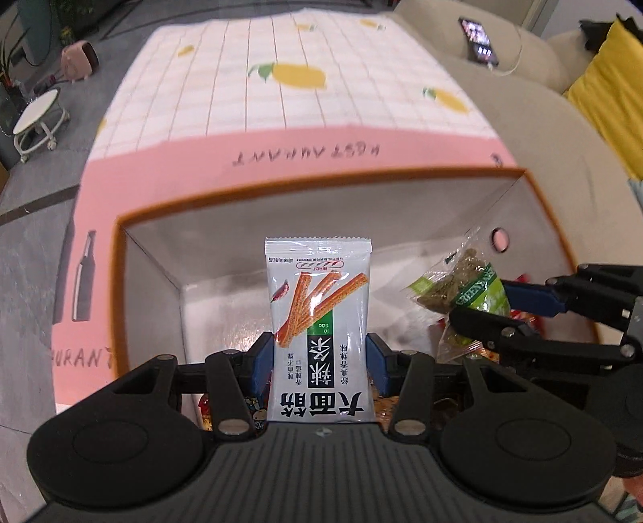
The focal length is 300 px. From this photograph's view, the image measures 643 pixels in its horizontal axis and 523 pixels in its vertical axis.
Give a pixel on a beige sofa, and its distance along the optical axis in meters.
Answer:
(563, 133), 0.446 meters

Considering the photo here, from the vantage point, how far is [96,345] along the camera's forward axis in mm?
205

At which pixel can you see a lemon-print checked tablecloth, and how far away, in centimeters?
[281,89], 35.8 centimeters

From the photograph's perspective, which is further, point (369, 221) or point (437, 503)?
point (369, 221)

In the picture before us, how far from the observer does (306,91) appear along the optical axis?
362mm

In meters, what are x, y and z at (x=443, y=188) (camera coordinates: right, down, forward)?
(0.084, -0.057, 0.196)

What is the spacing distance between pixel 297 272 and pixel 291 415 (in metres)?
0.07

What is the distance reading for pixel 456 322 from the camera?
152 mm

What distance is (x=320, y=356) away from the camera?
14.0cm

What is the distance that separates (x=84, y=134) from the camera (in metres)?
0.81

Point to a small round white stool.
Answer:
(38,117)

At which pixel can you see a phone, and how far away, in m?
(478, 40), 0.505 m

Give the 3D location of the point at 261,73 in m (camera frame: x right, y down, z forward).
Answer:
(-0.095, -0.295, 0.373)

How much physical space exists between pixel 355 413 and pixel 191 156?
0.30 meters

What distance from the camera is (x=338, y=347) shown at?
0.464ft

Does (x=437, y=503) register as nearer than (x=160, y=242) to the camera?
Yes

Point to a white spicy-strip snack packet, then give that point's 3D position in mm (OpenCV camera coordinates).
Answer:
[320,314], at (-2, 21, 144)

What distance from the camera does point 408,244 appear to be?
0.896 feet

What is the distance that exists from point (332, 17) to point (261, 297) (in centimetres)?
65.9

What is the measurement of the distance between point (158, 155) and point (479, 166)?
32.6cm

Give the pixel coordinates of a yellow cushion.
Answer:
(607,77)

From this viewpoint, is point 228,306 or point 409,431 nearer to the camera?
point 409,431

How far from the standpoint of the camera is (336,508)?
0.04m
